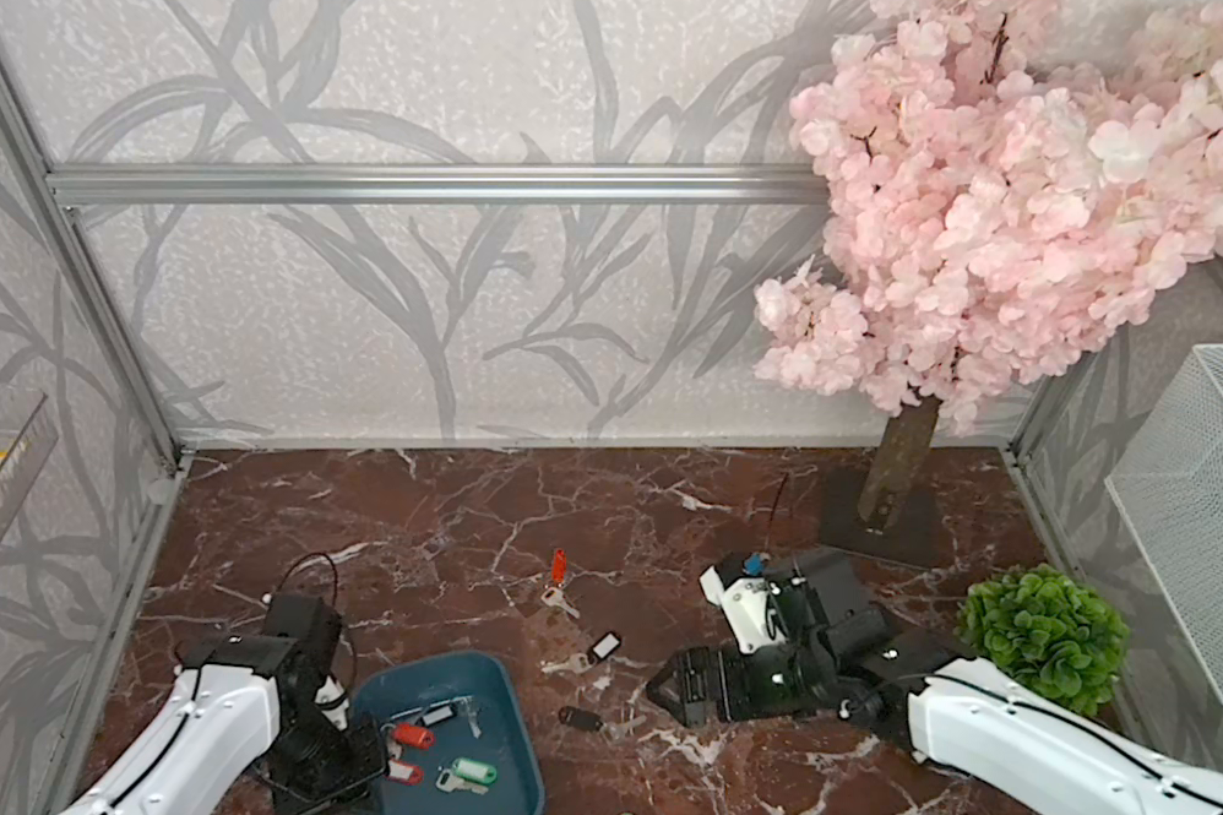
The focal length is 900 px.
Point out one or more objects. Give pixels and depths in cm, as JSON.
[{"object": "pink blossom artificial tree", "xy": [1006, 173], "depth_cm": 62.9}, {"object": "green artificial plant ball", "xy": [1045, 626], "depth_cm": 87.7}]
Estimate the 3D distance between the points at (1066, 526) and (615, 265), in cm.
69.4
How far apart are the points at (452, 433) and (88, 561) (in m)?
0.485
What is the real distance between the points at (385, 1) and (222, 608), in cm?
67.2
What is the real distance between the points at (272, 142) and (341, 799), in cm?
67.0
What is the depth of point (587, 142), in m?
0.953
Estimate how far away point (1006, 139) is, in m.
0.620
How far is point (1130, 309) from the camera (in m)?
0.725
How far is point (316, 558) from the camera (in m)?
1.119
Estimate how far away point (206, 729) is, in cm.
55.0
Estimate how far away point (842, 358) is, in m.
0.786
